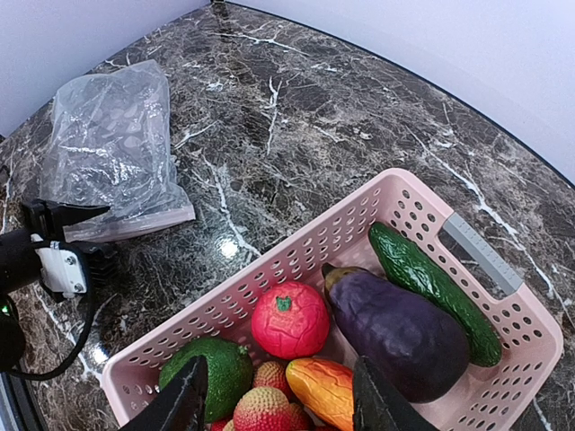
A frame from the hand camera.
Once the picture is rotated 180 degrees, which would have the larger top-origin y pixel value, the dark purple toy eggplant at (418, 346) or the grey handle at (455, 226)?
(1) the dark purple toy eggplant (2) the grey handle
2
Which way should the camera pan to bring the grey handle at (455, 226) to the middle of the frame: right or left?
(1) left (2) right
2
